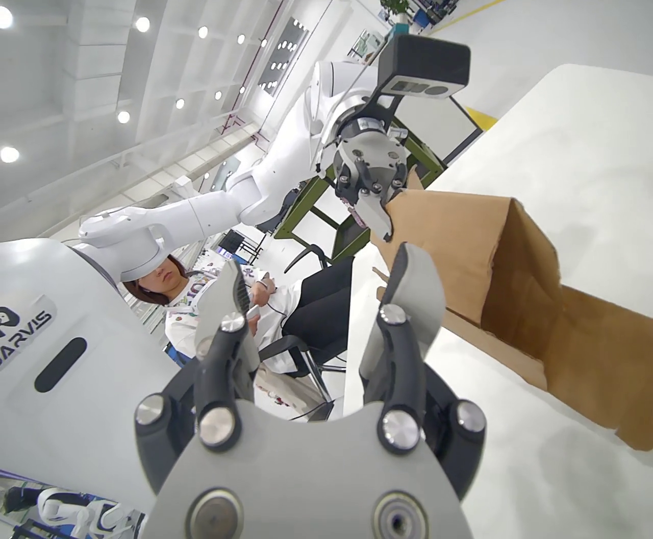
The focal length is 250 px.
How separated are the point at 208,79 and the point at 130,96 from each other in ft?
5.599

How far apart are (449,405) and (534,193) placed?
372 mm

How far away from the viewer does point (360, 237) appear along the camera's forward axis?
1.041 m

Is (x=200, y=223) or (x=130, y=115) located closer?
(x=200, y=223)

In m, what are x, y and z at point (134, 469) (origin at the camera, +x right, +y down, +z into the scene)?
(-0.267, 0.304, 0.309)

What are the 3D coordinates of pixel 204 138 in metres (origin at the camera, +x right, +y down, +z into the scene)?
(-2.944, -2.921, 5.938)

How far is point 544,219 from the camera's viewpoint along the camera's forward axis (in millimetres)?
284

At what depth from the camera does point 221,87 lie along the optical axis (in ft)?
17.970

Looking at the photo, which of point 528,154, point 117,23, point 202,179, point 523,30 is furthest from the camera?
point 202,179

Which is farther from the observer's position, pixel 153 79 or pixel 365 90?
pixel 153 79

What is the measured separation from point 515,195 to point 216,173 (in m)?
6.645

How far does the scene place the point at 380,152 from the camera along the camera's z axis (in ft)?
0.832

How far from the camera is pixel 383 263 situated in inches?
21.99

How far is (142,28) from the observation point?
3485 millimetres

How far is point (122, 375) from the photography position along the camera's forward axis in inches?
12.69

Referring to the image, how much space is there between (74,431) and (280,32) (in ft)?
23.481

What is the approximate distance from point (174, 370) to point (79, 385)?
0.527 ft

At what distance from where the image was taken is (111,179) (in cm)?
441.4

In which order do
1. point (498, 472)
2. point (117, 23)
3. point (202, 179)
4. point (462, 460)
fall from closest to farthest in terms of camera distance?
1. point (462, 460)
2. point (498, 472)
3. point (117, 23)
4. point (202, 179)

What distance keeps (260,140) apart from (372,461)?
6.998 metres

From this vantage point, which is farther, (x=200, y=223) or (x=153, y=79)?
(x=153, y=79)

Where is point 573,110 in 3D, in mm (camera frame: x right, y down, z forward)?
(356, -206, 310)

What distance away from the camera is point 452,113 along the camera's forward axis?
1.211 metres
